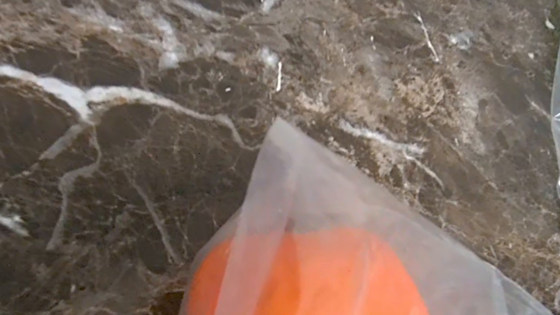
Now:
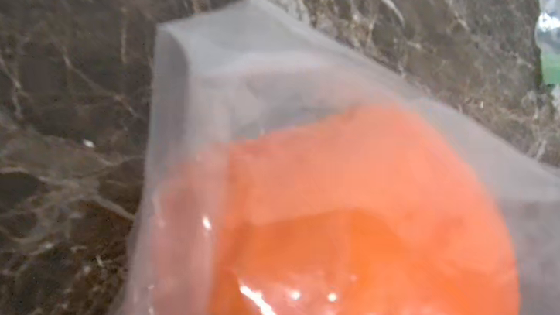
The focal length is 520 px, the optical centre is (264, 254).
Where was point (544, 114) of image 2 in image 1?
out of view
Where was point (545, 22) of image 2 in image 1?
out of view
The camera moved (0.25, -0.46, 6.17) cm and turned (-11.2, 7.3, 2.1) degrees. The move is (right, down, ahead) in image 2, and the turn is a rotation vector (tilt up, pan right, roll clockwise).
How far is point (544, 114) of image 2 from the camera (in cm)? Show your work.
Match in image 1: out of view, so can't triangulate
Depth ≈ 23.0 cm
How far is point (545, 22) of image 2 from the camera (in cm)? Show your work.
Match in image 1: out of view, so can't triangulate
Depth ≈ 22.8 cm
